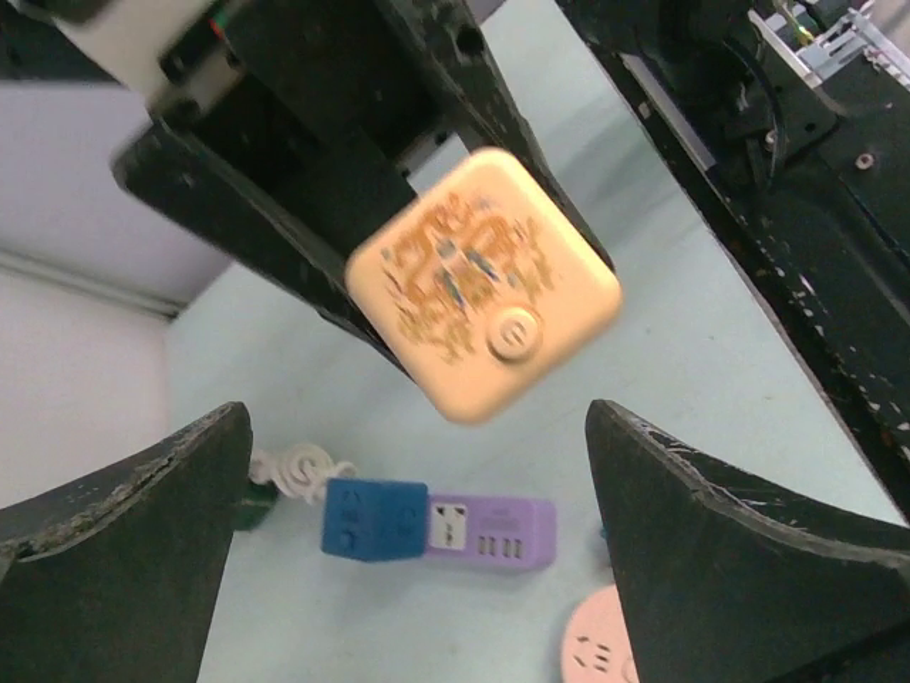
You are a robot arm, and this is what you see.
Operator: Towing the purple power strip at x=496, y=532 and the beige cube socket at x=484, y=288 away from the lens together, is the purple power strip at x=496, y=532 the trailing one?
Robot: no
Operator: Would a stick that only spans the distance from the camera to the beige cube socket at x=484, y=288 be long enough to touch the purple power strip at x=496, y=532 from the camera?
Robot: no
